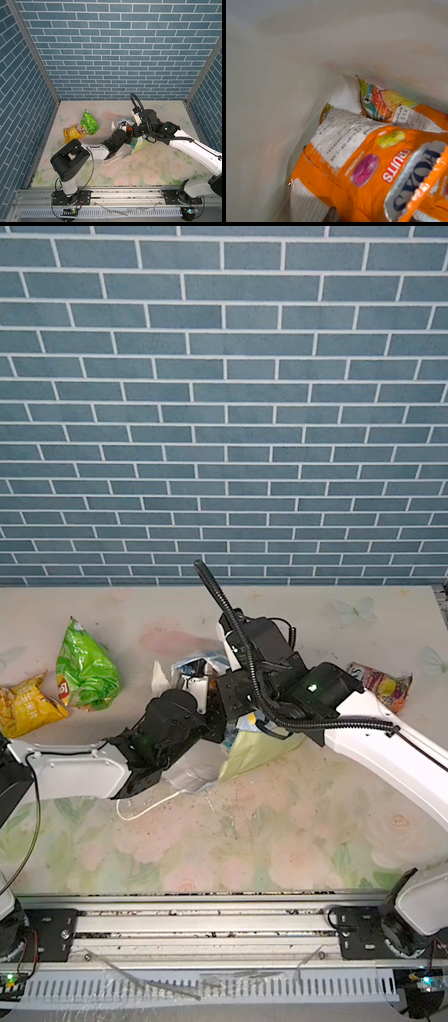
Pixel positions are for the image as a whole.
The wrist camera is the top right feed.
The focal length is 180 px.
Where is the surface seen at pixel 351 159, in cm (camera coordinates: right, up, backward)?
(1.0, -2.8, -10.7)

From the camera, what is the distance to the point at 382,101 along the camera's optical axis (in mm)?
150

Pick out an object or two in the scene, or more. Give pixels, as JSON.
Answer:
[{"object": "colourful packet", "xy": [384, 100]}]

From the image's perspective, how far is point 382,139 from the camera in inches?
4.06

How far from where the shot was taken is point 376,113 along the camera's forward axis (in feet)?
0.502

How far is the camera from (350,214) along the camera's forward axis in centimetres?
9.5

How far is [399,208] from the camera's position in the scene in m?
0.081

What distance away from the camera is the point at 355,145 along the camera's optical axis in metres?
0.110

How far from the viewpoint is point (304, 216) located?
108mm

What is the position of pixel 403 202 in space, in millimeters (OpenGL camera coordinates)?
(33, -42, -82)

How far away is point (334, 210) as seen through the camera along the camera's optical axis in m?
0.090
